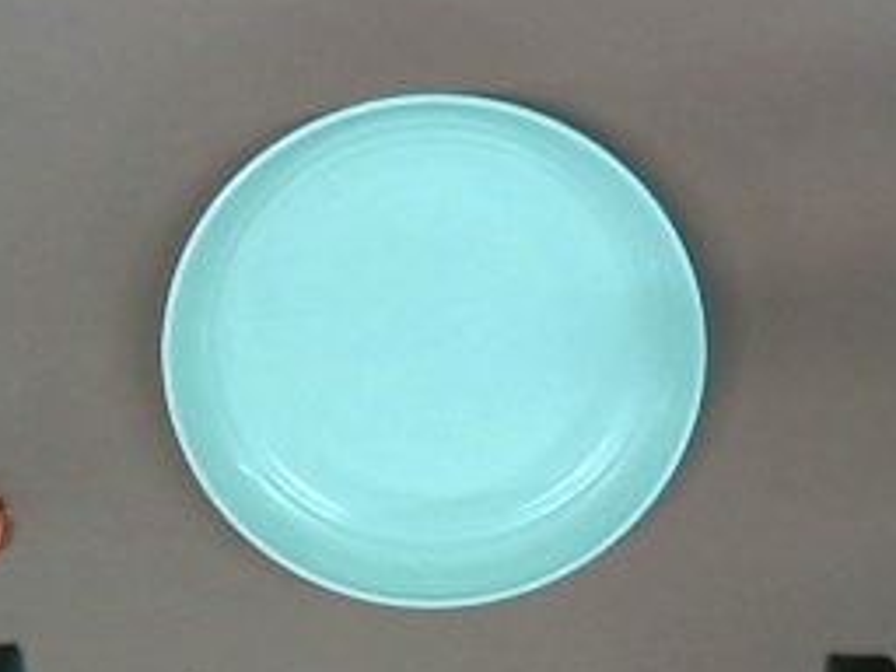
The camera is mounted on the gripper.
<question>What does the blue plate at (435, 327) measure across?</question>
<answer>19.9 cm</answer>
<question>Camera-to-blue plate at (435, 327) range?</question>
<answer>51.5 cm</answer>
